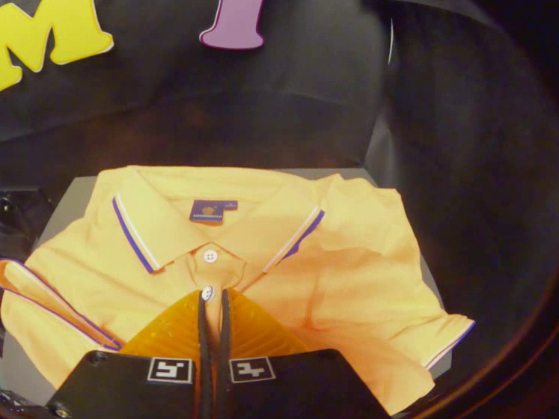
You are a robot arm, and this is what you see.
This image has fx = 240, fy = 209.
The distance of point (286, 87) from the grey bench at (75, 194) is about 48.8 cm.
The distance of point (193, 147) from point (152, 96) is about 18.2 cm.
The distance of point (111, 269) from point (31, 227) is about 29.0 cm.
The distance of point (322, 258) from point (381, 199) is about 9.5 cm.
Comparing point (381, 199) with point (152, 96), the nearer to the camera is point (381, 199).
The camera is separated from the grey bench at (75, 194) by 20.8 cm.
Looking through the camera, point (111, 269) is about 13.6 cm away.
